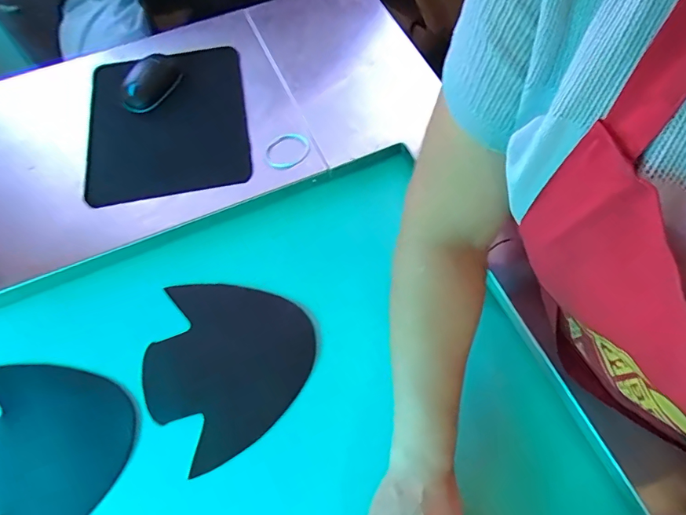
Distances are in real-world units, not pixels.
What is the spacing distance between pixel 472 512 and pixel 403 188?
0.368 meters

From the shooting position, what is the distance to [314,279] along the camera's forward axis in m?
0.537

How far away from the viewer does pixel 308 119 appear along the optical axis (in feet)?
2.109

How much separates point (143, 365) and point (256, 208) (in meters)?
0.223

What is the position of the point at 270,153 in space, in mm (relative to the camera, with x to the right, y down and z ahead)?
(-94, -135, 577)

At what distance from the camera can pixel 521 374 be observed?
0.465m

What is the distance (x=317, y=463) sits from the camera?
1.456 ft

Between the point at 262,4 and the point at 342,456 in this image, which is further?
the point at 262,4

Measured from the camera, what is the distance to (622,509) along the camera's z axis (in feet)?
1.315

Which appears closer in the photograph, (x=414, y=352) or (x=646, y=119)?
(x=646, y=119)

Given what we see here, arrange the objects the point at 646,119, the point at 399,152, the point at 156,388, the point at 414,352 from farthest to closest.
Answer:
the point at 399,152
the point at 156,388
the point at 414,352
the point at 646,119

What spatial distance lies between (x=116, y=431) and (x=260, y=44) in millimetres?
552

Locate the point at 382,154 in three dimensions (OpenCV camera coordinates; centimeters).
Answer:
(5.1, -13.3, 57.4)

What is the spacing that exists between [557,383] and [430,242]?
242 mm

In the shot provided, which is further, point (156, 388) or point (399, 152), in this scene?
point (399, 152)

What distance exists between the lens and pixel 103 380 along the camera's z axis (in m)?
0.488

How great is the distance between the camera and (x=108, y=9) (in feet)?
3.853

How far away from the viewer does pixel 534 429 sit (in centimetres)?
44.9

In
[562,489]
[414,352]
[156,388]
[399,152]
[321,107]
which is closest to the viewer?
[414,352]

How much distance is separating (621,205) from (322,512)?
1.239ft

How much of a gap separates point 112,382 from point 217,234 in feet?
0.668

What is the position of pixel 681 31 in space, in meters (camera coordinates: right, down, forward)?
(0.122, -0.081, 0.160)

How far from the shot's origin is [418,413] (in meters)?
0.365
